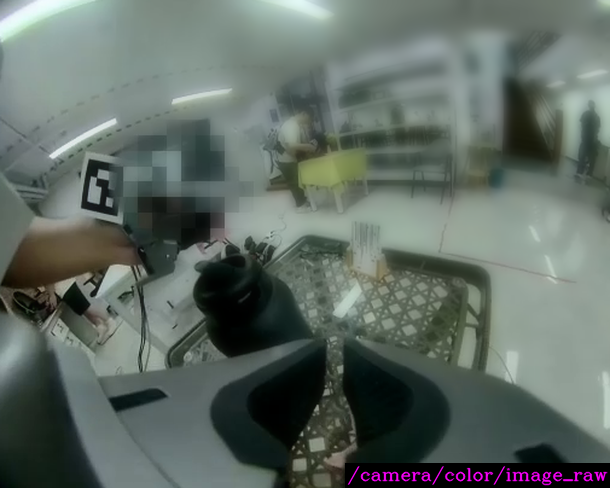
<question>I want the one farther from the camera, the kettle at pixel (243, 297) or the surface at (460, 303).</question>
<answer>The surface at (460, 303)</answer>
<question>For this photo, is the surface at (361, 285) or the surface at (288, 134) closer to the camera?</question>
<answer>The surface at (361, 285)</answer>
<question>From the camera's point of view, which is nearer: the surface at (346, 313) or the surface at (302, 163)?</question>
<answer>The surface at (346, 313)</answer>
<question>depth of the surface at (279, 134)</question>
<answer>2327 mm</answer>
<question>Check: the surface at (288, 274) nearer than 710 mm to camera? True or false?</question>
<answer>True</answer>
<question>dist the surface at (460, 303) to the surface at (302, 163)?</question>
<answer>2419 mm</answer>
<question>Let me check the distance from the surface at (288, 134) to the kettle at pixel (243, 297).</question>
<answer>2578 mm</answer>
